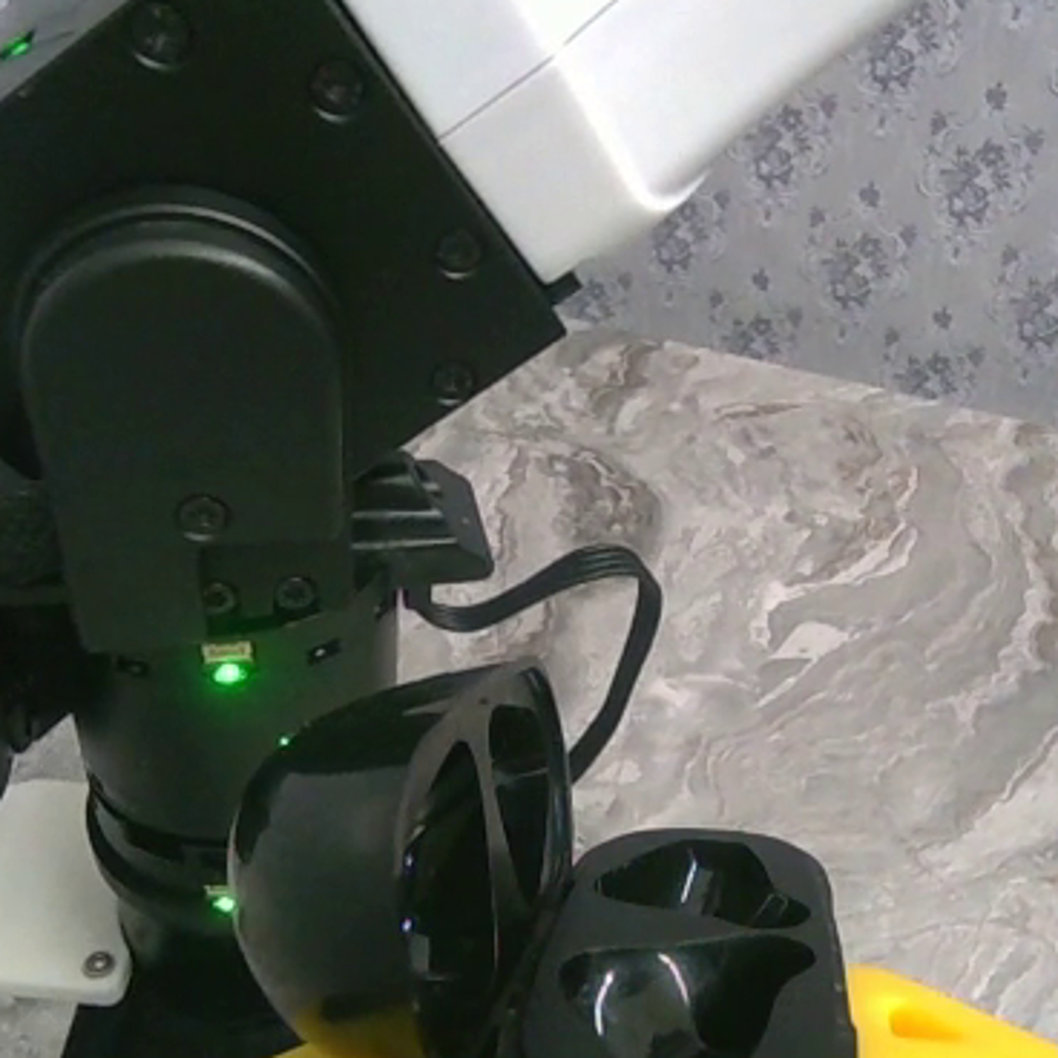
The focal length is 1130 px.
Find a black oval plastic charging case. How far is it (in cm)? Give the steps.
Position in the image: (651, 984)
Edge pixels: (250, 787), (847, 1012)
Size in pixels = √((847 - 250)² + (1012 - 787)²) = 638 px
True size ≈ 3.8 cm
Distance from the camera = focal length × true size / size in pixels = 1130 × 3.8 / 638 = 6.7 cm
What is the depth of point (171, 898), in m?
0.205
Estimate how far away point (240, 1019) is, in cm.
22.7
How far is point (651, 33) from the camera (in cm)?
13.2
